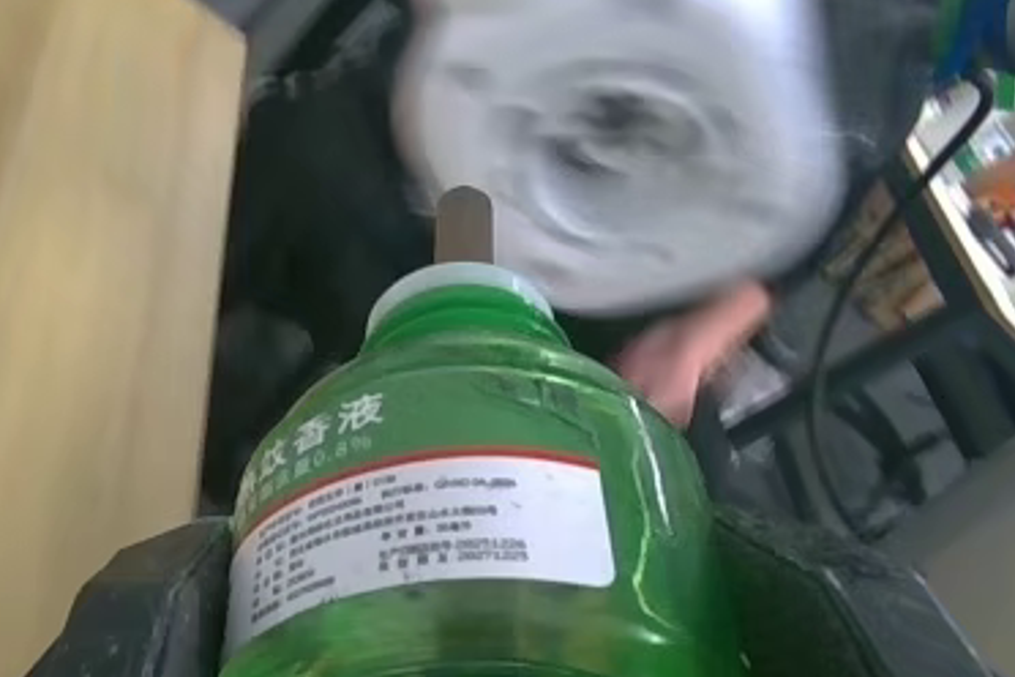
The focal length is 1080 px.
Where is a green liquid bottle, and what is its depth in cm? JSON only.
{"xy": [481, 653], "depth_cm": 7.1}
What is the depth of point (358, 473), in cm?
8.0
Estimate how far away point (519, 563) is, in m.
0.072
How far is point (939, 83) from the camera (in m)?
0.356
